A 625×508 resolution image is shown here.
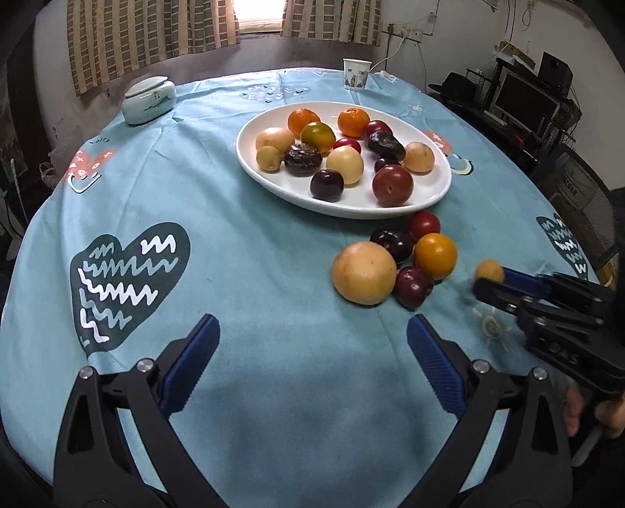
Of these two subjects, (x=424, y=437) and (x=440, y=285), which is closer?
(x=424, y=437)

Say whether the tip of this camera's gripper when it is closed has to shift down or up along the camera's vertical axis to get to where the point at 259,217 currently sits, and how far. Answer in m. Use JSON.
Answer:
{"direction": "up", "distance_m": 0.063}

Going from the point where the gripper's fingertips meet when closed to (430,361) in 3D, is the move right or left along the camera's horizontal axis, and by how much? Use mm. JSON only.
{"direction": "right", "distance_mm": 50}

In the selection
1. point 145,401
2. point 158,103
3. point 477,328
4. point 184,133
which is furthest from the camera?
point 158,103

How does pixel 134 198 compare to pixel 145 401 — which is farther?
pixel 134 198

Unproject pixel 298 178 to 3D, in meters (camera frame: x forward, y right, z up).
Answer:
(0.244, -0.014, 0.073)

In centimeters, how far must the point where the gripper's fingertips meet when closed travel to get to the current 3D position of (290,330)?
3.3

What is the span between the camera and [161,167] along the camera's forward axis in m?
0.263

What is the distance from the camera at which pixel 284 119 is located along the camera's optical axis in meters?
0.304

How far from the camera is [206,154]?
0.280m

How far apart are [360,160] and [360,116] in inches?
4.30

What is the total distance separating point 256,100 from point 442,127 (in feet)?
1.256

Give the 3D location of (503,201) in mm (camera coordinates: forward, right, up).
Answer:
(262, 277, 67)

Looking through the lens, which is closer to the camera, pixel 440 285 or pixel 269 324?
pixel 269 324

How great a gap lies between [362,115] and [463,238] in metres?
0.205

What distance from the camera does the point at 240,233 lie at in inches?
7.92

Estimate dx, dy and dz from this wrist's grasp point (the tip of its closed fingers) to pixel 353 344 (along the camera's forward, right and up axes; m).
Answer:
(0.018, 0.027, -0.029)

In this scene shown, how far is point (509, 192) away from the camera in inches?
10.92

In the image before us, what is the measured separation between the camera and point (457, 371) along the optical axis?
6.5 cm

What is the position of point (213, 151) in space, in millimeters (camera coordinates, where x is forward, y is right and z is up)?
(283, -132, 129)

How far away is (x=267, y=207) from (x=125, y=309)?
6.28 inches

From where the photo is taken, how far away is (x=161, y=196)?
0.227 m

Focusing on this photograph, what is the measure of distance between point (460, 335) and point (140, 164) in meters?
0.426

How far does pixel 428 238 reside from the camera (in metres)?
0.171

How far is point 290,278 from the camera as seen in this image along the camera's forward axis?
0.582 ft

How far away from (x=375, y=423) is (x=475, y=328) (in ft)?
0.366

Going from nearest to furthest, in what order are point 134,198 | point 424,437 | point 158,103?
point 424,437, point 134,198, point 158,103
